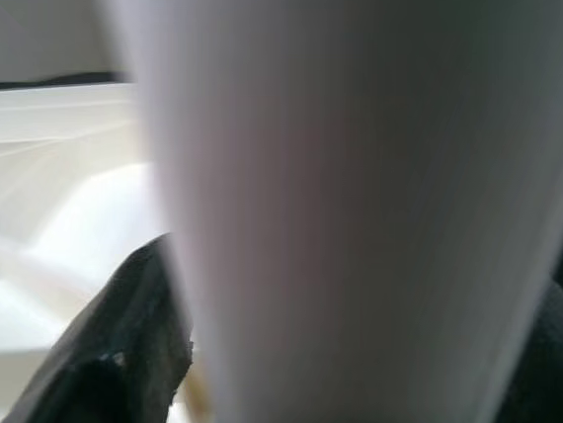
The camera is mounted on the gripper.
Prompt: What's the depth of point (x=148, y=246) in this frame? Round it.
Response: 8cm from the camera.

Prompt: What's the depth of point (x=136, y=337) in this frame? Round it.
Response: 6cm from the camera.

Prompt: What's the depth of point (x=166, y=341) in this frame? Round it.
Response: 7cm from the camera.

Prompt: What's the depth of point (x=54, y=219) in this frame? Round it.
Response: 21cm from the camera.

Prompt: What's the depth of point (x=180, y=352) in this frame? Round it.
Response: 7cm from the camera.

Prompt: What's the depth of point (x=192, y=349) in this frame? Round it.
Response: 8cm from the camera.

